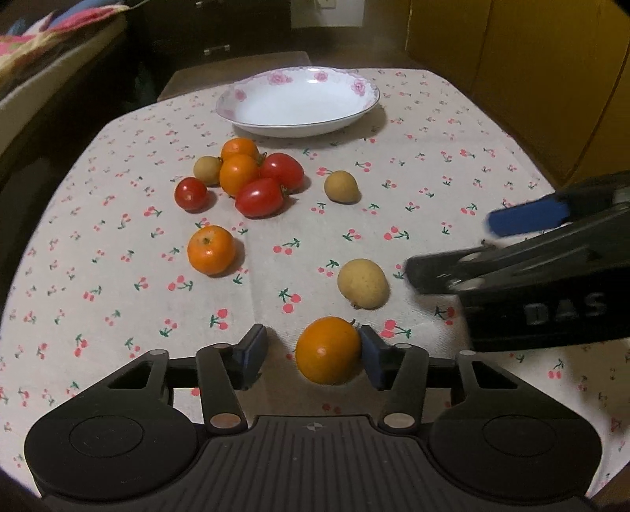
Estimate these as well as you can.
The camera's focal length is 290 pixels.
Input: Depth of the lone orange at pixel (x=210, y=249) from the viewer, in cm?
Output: ~18.2 cm
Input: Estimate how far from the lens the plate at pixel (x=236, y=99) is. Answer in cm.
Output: ~31.5 cm
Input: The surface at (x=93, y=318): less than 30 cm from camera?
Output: Yep
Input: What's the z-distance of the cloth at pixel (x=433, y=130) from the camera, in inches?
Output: ~11.8 in
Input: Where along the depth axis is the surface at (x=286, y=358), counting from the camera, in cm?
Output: ~16.4 cm
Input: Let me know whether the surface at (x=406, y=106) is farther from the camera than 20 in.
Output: Nope
